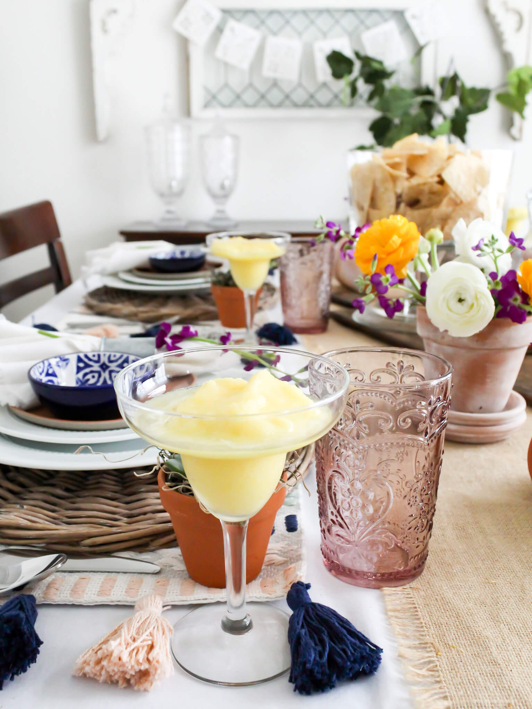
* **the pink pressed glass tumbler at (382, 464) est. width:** 8.0 cm
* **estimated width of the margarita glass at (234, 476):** 11.5 cm
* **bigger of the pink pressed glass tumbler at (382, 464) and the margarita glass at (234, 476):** the margarita glass
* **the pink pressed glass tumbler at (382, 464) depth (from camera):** 64.4 cm
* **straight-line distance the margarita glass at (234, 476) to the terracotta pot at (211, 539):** 6.8 cm
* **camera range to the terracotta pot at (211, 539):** 63.3 cm
